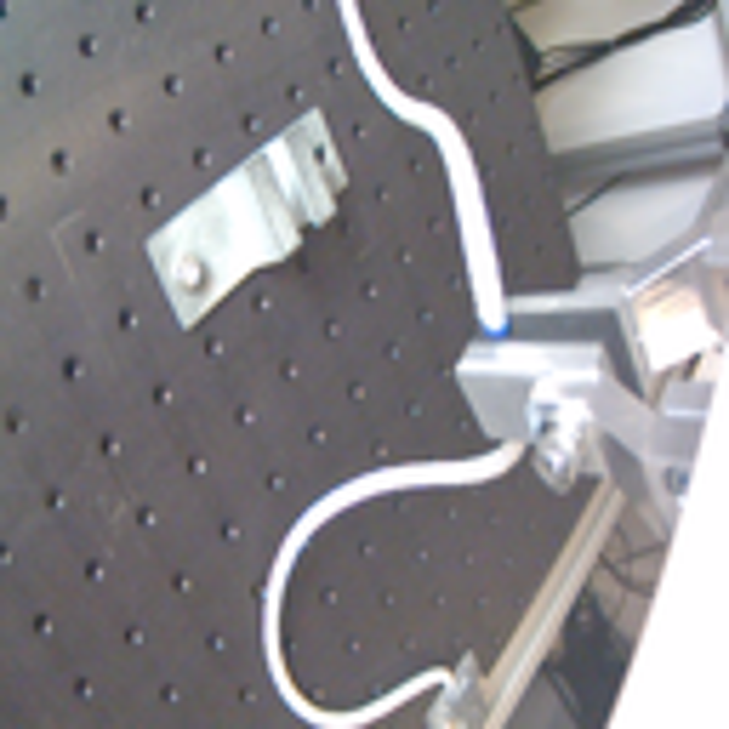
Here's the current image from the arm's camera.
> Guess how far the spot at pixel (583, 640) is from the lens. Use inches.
17.7
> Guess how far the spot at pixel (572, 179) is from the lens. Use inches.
43.1
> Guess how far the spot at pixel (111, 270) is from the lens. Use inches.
8.1
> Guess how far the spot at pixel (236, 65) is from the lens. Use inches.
9.2
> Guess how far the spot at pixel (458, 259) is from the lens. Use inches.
12.2
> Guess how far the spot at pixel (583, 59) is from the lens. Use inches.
40.7
